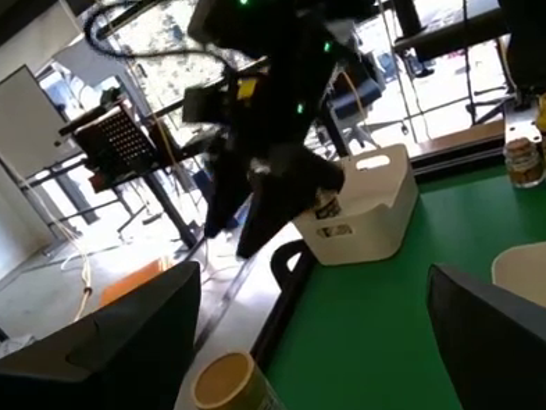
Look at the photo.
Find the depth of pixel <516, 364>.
7.3 centimetres
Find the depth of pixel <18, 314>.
370.3 centimetres
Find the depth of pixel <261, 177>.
35.2 centimetres
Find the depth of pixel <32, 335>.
320.2 centimetres
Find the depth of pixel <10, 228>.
456.8 centimetres
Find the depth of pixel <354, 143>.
280.6 centimetres
